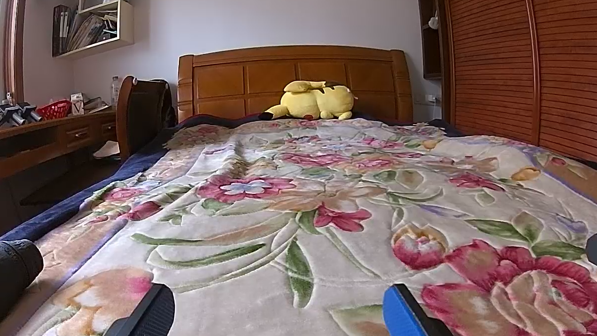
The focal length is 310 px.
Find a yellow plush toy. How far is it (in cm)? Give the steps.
Location: (306, 99)
Edge pixels: (281, 98), (353, 101)
Apparent size = √((353 - 281)² + (101 - 98)²) = 72 px
Actual size ≈ 36.7 cm
Distance = focal length · actual size / apparent size = 310 · 36.7 / 72 = 158.0 cm
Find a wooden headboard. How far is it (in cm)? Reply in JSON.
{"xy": [231, 84], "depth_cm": 168.0}
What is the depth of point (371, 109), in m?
1.71
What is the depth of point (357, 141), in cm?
117.7
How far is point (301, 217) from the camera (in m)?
0.47
